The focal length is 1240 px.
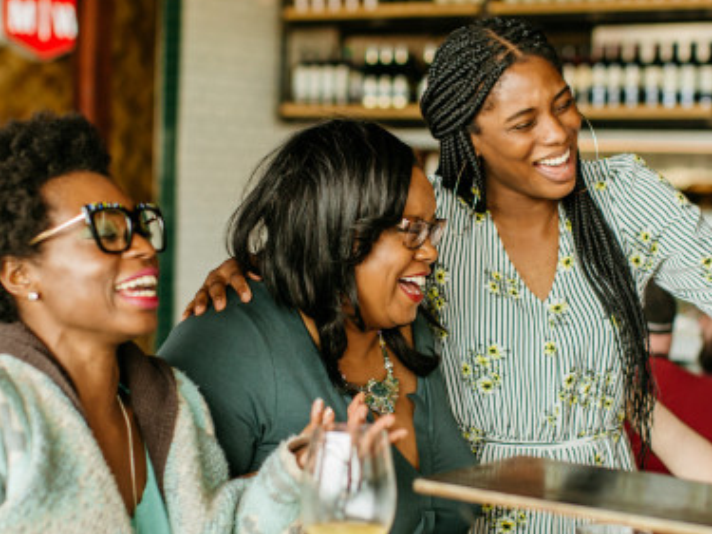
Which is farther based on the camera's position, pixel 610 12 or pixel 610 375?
pixel 610 12

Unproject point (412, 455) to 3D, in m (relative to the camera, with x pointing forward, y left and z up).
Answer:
(2.20, -0.10, -0.33)

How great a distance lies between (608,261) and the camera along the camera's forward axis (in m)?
2.54

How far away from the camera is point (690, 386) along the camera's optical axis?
3.33 meters

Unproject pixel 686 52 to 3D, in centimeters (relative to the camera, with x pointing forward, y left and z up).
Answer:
(584, -156, 101)

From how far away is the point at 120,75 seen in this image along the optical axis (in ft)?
22.8

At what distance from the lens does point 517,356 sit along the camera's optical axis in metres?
2.45

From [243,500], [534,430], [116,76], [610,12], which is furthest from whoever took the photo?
[116,76]

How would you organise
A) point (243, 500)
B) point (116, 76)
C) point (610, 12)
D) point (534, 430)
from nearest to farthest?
point (243, 500) < point (534, 430) < point (610, 12) < point (116, 76)

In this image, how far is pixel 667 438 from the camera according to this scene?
97.5 inches

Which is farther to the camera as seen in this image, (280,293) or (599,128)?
(599,128)

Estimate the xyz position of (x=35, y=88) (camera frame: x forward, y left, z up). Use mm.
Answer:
(6634, 1702, 947)

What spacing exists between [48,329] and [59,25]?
16.9ft

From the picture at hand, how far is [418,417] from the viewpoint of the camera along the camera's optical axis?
7.44ft

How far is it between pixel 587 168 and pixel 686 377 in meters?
0.94

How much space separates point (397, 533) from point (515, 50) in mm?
989

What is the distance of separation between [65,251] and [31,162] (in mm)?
139

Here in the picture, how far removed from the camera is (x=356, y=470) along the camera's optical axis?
145 cm

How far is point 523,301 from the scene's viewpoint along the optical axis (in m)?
2.50

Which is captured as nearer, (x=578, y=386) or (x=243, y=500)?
(x=243, y=500)

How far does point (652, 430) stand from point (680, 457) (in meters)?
0.09

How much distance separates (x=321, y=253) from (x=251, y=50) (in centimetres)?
497

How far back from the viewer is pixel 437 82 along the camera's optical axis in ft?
8.44
